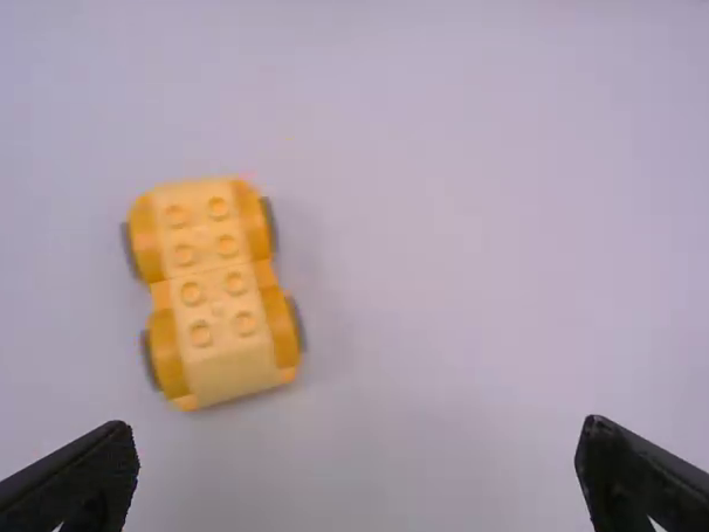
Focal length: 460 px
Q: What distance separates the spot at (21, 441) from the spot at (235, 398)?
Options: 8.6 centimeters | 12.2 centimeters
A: 8.6 centimeters
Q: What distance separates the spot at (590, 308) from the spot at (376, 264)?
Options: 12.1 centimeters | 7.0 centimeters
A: 12.1 centimeters
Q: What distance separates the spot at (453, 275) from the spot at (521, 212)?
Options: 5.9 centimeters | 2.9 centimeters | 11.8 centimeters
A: 5.9 centimeters
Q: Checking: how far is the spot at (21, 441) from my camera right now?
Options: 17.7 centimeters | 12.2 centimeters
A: 17.7 centimeters
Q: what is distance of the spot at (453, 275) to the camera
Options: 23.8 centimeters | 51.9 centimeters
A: 23.8 centimeters
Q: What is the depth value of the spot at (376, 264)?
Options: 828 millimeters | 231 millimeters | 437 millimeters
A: 231 millimeters
